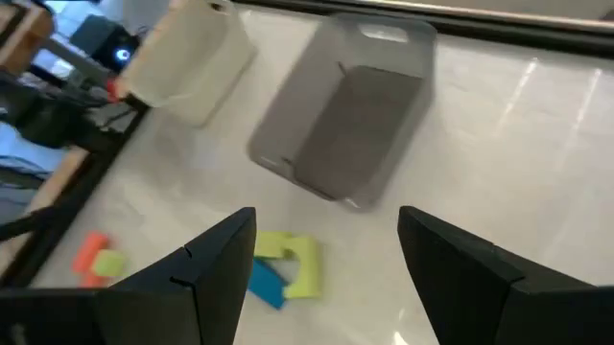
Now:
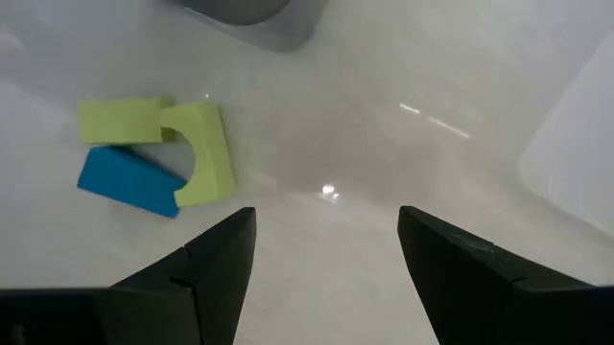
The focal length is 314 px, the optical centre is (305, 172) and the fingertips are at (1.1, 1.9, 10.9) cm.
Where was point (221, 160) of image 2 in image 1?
[315, 271]
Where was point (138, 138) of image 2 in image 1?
[267, 254]
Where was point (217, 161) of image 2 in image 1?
[311, 270]
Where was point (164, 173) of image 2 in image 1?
[279, 278]
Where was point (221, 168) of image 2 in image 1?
[314, 276]
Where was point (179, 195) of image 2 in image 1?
[285, 289]
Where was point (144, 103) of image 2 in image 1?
[278, 234]
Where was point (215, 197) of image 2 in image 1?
[307, 294]
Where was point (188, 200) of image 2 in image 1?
[290, 294]
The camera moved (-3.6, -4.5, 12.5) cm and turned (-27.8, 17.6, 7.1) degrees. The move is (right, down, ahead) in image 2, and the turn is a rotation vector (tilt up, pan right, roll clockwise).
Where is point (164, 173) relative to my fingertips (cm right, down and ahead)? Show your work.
Same point in image 1: (279, 278)
Lens distortion: small
Corrected for the turn = (279, 278) rotated by (27.8, -17.6, -7.1) degrees = (182, 131)
Parallax in y = 131 - 173 = -42 px
Pixels from centre = 131 - 172 = -41 px
Depth = (focal length * move down - pixels from centre * move ahead) / parallax = (314 * (-4.5) - (-41) * 12.5) / (-42) = (-1413 - (-512.5)) / (-42) = -900.5 / (-42) = 21.4 cm
Right of the camera = (x - centre x) * depth / focal length = (164 - 305) * 21.4 / 314 = -9.6 cm
Down from the camera = (y - centre y) * depth / focal length = (173 - 172) * 21.4 / 314 = 0.1 cm
Offset = (right, down, depth) - fingertips = (-9.6, 0.1, 21.4) - (1.1, 1.9, 10.9) = (-10.7, -1.8, 10.5) cm
If I closed now, would that point be between the fingertips? no
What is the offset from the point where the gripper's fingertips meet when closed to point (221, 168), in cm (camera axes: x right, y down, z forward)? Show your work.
Same point in image 1: (314, 276)
Lens distortion: small
Corrected for the turn = (314, 276) rotated by (27.8, -17.6, -7.1) degrees = (218, 124)
Parallax in y = 124 - 168 = -44 px
Pixels from centre = 124 - 172 = -48 px
Depth = (focal length * move down - pixels from centre * move ahead) / parallax = (314 * (-4.5) - (-48) * 12.5) / (-44) = (-1413 - (-600)) / (-44) = -813 / (-44) = 18.5 cm
Right of the camera = (x - centre x) * depth / focal length = (221 - 305) * 18.5 / 314 = -4.9 cm
Down from the camera = (y - centre y) * depth / focal length = (168 - 172) * 18.5 / 314 = -0.2 cm
Offset = (right, down, depth) - fingertips = (-4.9, -0.2, 18.5) - (1.1, 1.9, 10.9) = (-6.0, -2.1, 7.6) cm
If I closed now, would that point be between the fingertips? no
